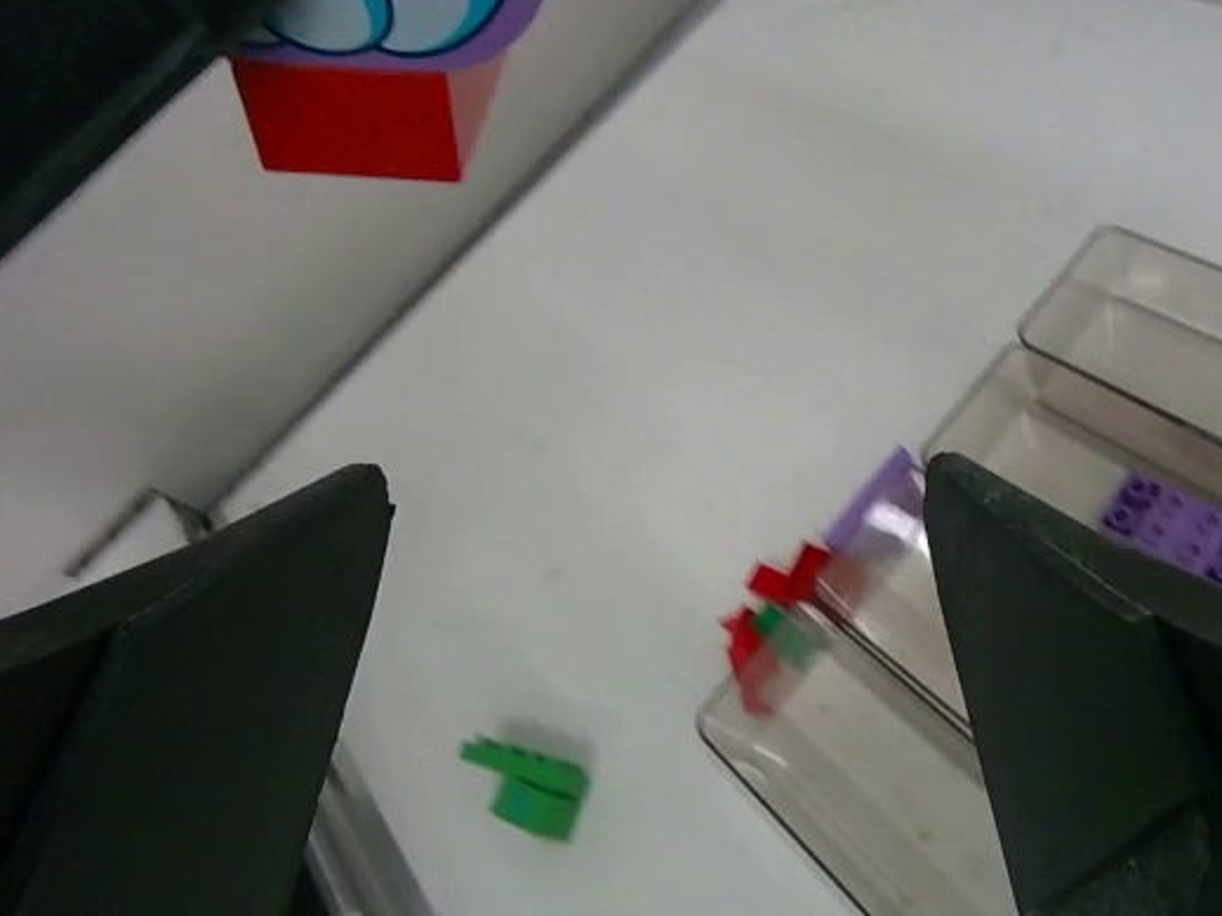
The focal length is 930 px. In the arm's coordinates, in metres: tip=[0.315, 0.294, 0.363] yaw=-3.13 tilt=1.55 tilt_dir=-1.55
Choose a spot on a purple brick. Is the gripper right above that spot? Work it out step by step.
Purple brick: at (1187, 533)
Where the gripper would land: (993, 857)
Gap right in the picture ≈ 0.113 m
Gap up in the picture ≈ 0.115 m
Picture right, in the arm's axes = (cos(yaw), sin(yaw)) = (cos(-3.13), sin(-3.13)) = (-1.000, -0.012)
Picture up, in the arm's axes = (-sin(yaw), cos(yaw)) = (0.012, -1.000)
Move = gap right × picture right + gap up × picture up = 0.113 × (-1.000, -0.012) + 0.115 × (0.012, -1.000) = (-0.112, -0.116) m
Target = tip + move = (0.315, 0.294) + (-0.112, -0.116) = (0.203, 0.178) m
Length of the move = √((-0.112)² + (-0.116)²) = 0.161 m
Lined up (within 0.02 m)? 0.161 ≥ 0.02, so no
